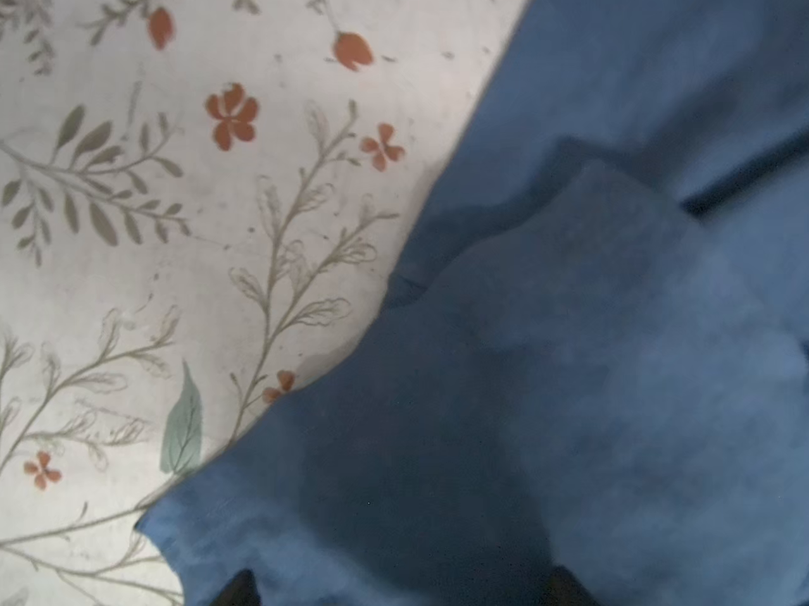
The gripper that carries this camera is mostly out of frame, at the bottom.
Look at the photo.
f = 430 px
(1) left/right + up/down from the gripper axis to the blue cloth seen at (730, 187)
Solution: Move the gripper 8.3 cm to the right and 7.4 cm up.
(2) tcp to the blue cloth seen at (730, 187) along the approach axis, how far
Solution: About 4.9 cm along the axis.
